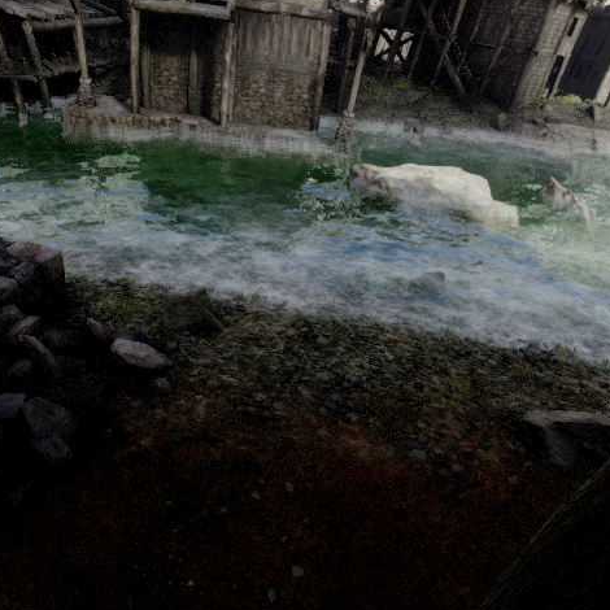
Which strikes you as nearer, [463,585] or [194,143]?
[463,585]

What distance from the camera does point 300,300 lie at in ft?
32.9

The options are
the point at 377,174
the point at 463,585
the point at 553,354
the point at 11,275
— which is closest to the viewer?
the point at 463,585

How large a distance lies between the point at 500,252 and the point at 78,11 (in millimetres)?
22179

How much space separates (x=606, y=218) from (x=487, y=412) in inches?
781

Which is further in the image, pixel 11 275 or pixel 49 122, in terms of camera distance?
pixel 49 122

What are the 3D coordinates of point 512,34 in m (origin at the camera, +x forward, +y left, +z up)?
(31.21, -13.51, 17.76)

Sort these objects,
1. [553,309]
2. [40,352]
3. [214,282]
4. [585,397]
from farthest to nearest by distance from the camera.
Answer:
1. [553,309]
2. [214,282]
3. [585,397]
4. [40,352]

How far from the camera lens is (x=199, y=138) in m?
22.9

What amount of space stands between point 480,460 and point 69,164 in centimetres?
2106

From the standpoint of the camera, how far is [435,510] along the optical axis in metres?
4.28

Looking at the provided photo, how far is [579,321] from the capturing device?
11.7 meters

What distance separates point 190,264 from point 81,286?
3.18m

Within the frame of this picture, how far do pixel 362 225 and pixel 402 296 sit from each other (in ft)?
21.2

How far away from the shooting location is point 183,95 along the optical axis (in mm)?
24251

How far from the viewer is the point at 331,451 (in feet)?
16.2

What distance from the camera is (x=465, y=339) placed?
30.0 ft

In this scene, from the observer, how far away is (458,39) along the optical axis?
111ft

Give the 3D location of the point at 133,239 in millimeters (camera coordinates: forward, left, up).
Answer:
(12839, 5448, 2033)

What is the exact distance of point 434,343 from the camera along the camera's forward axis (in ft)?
28.7

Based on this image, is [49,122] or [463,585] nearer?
[463,585]

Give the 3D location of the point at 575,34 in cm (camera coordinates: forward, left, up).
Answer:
(3267, -1829, 1831)

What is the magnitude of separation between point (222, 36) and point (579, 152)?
2281cm
